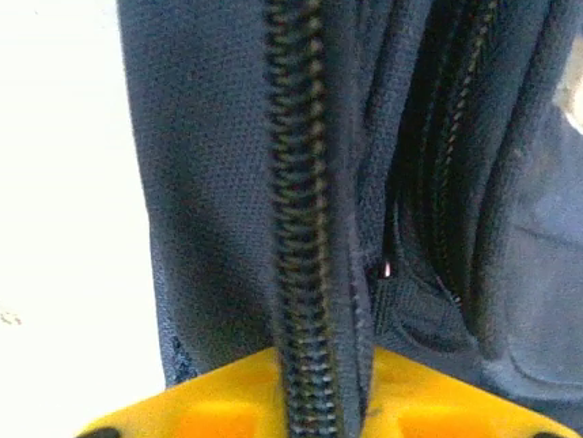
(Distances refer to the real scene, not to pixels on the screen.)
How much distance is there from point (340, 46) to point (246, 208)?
0.04m

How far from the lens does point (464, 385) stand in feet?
0.25

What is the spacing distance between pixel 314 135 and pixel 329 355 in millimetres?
24

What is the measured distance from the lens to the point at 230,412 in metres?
0.07

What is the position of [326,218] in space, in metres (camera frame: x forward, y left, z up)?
(0.054, -0.004, 0.000)

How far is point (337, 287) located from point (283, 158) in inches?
0.59

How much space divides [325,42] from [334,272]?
0.076 ft

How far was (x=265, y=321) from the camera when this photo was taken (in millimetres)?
93

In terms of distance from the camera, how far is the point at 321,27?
0.160 feet

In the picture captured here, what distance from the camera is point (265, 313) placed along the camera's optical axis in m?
0.09

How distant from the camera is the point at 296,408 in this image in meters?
0.06

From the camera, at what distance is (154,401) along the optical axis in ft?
0.24

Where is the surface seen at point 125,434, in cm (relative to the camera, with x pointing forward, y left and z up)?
(6.5, 2.0, -2.6)

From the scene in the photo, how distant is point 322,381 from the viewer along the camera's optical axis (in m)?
0.06
